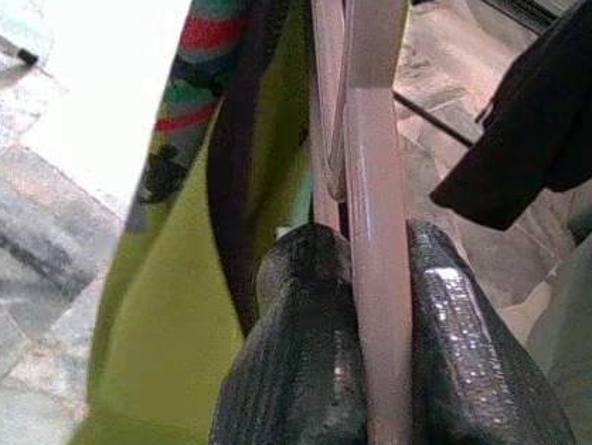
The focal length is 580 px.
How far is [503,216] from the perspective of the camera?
780 millimetres

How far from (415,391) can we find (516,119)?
0.64 metres

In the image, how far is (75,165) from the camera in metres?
0.94

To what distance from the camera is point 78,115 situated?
3.279 ft

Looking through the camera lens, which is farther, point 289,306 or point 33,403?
point 33,403

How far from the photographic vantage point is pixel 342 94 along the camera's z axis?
0.07 metres

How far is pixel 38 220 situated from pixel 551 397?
0.91 meters

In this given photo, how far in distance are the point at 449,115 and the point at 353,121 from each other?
1.24 m

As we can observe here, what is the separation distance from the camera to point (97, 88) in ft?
3.42

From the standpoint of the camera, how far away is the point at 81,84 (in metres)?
1.04

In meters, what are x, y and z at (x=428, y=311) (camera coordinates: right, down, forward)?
(0.015, 0.010, 0.064)

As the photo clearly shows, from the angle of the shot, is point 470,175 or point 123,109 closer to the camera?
point 470,175

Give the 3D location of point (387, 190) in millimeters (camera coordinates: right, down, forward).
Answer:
(11, -4, 69)

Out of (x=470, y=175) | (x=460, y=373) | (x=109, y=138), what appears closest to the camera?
(x=460, y=373)

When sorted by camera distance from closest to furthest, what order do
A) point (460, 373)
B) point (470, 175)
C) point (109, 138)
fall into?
point (460, 373)
point (470, 175)
point (109, 138)

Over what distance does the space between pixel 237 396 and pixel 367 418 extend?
1.4 centimetres

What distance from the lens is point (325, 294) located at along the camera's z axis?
67 mm

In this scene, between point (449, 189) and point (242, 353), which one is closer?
point (242, 353)

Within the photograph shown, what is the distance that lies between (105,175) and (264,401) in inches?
37.14

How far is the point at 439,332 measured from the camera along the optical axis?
0.06m

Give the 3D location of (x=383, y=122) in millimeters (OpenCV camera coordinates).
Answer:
(11, -13, 71)

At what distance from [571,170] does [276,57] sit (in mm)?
697

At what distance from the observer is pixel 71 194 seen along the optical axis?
0.91 m
